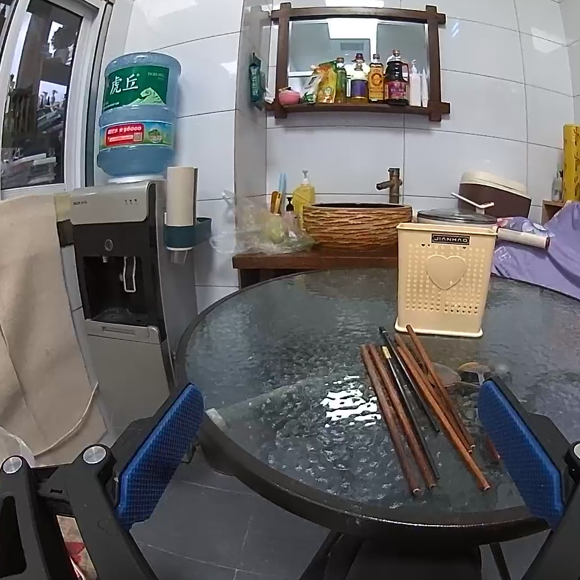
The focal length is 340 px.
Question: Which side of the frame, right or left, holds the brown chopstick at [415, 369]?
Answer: Right

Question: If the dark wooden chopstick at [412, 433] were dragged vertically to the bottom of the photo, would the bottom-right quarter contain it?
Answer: Yes

